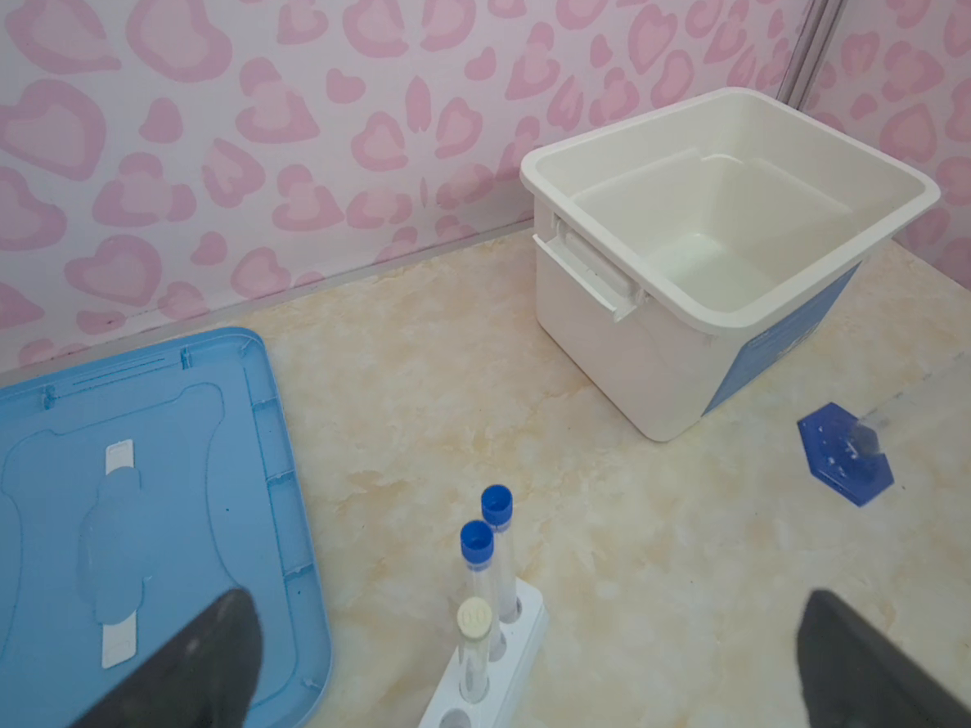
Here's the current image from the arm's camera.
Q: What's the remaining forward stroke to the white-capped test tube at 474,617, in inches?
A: 3.6 inches
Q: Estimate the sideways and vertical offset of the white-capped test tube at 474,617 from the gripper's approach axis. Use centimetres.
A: left by 1.8 centimetres, then down by 12.6 centimetres
